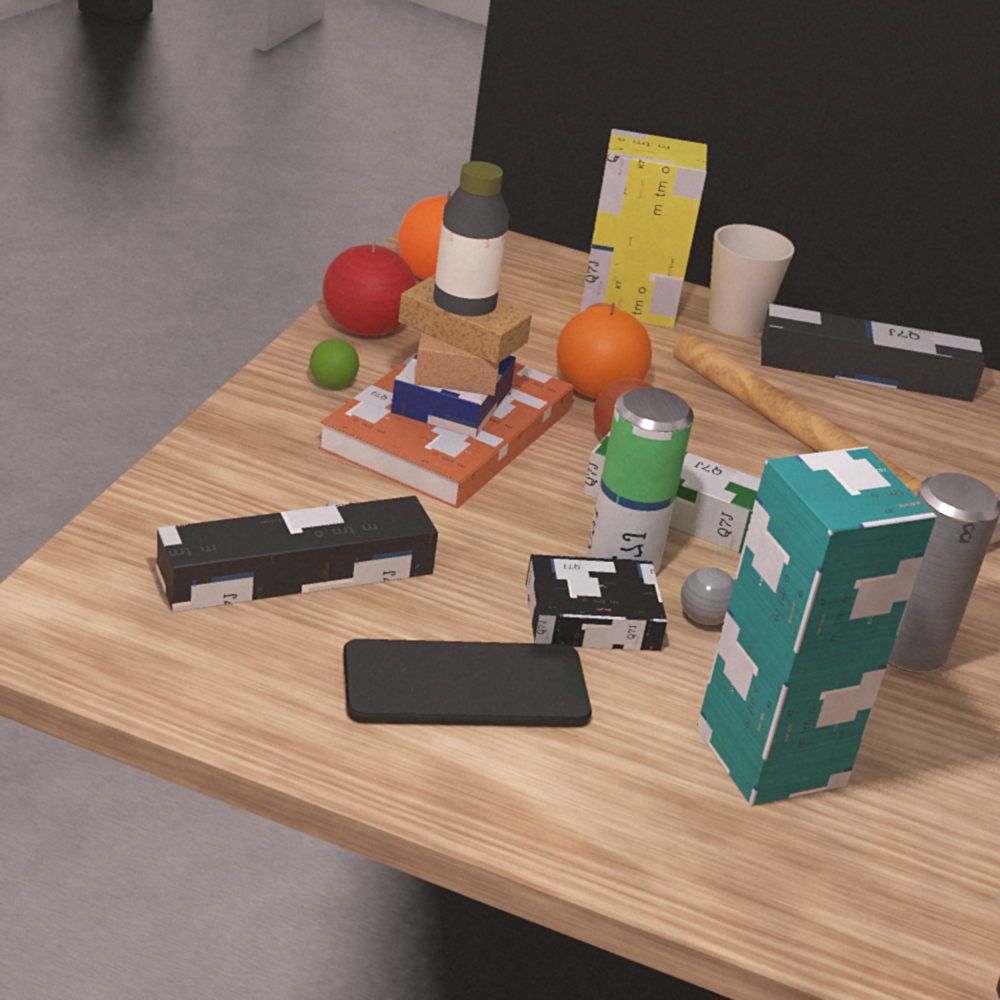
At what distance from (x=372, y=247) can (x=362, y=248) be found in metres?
0.011

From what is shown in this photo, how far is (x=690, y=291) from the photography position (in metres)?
1.579

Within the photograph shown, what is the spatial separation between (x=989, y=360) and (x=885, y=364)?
27.4cm

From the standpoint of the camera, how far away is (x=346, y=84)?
3819mm

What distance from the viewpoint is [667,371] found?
144.7 cm

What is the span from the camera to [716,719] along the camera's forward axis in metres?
1.044

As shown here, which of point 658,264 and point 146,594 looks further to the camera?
point 658,264

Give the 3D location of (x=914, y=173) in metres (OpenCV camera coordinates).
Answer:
(0.397, -0.313, 1.620)

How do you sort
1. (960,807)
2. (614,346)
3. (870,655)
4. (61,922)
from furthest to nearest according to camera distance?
(61,922)
(614,346)
(960,807)
(870,655)

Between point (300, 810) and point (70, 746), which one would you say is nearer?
point (300, 810)

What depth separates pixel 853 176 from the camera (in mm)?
1643

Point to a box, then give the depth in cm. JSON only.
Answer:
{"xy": [466, 330], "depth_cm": 124.8}

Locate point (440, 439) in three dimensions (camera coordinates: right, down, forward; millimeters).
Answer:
(-45, -45, 1267)

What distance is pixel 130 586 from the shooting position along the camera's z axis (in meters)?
1.114

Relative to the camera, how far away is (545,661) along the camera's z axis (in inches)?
43.02

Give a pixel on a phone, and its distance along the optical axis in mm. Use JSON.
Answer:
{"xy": [464, 683], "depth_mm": 1064}

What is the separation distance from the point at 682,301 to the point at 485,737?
642 mm

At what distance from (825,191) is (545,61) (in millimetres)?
309

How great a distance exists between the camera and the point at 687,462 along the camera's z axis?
1256mm
